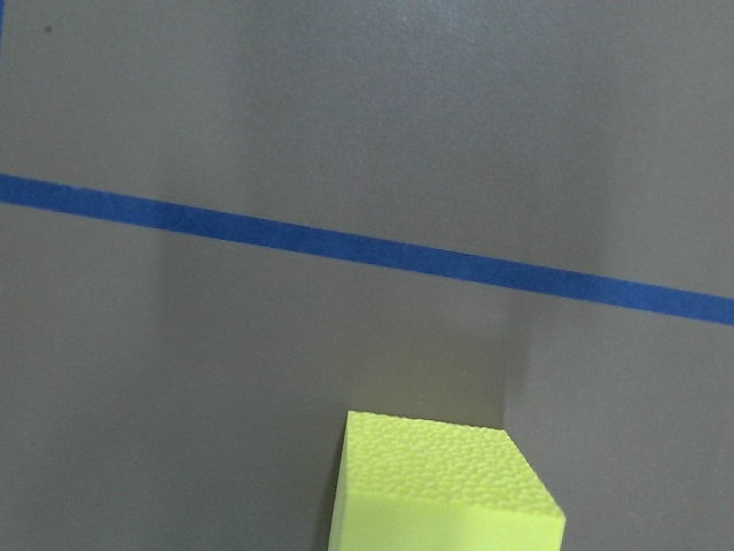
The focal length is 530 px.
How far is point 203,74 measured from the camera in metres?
0.185

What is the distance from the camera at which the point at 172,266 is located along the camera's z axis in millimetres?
192

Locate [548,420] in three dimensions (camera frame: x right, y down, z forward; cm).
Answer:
(7.0, 5.6, 20.3)

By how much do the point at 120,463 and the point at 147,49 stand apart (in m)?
0.151

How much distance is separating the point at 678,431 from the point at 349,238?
14.8cm

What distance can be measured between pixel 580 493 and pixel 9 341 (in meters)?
0.224

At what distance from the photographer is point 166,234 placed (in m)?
0.191

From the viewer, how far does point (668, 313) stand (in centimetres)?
20.0

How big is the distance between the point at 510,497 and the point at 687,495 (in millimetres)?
108

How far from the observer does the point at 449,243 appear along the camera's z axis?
19.4cm

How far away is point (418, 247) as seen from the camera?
7.64 inches

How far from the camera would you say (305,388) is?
0.199 m

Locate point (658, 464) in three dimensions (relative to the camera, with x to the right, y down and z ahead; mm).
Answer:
(114, 75, 207)

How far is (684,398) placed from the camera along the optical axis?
0.204 metres

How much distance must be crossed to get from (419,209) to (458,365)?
60mm

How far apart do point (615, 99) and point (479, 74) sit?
5.0cm

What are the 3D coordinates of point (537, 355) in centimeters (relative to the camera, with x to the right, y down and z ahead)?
(6.4, 3.1, 20.0)

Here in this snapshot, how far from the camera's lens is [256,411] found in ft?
0.653
